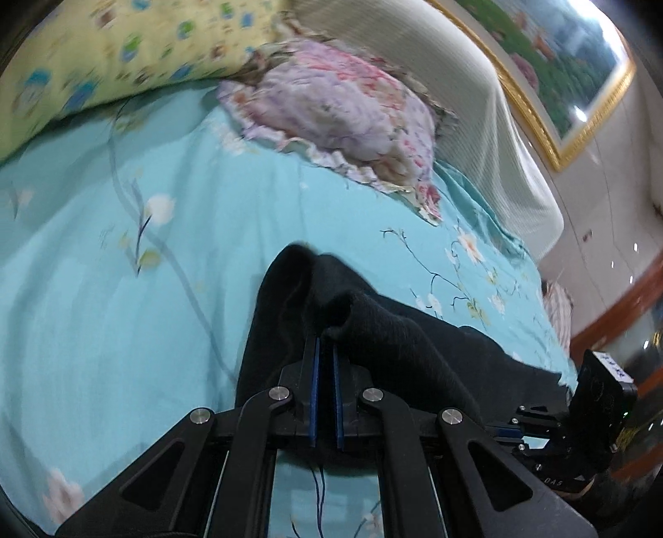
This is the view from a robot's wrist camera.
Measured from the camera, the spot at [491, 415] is 223 millimeters away.
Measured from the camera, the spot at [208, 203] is 185 millimeters away.
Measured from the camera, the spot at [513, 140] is 521 millimeters away.
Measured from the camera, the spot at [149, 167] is 165 millimeters away.
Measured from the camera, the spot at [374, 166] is 406 millimeters away.
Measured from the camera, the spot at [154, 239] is 143 millimeters away.
